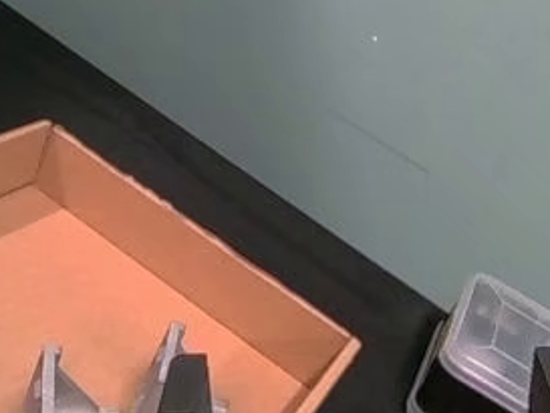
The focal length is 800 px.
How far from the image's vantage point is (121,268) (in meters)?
0.418

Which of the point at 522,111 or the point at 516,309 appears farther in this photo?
the point at 522,111

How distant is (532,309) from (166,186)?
0.746 ft

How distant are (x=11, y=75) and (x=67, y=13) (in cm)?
44.3

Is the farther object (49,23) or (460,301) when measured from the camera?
(49,23)

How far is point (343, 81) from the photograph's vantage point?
0.784 metres

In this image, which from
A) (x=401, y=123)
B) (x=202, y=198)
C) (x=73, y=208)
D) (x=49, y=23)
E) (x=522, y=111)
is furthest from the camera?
(x=49, y=23)

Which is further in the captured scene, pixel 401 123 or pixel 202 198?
pixel 401 123

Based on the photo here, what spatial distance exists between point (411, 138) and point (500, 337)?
377 mm

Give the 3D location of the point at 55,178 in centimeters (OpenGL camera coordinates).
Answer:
(-11.7, 1.6, -43.2)

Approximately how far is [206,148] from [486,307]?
0.215 metres

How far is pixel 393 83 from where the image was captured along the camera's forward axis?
2.488ft

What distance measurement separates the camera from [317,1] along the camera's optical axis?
0.768m

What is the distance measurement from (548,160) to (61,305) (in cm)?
48.7

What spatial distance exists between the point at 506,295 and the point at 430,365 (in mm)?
72

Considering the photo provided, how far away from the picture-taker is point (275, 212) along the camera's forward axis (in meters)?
0.516

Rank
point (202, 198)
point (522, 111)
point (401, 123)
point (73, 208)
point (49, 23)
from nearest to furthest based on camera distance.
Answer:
point (73, 208), point (202, 198), point (522, 111), point (401, 123), point (49, 23)

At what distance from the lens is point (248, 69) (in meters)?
0.833

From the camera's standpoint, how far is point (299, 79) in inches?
31.76

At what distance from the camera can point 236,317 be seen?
1.347ft

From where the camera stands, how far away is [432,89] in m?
0.742

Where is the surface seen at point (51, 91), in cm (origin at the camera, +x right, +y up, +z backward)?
(-14.6, 7.6, -52.2)

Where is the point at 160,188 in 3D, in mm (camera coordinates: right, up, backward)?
(-69, 12, -487)
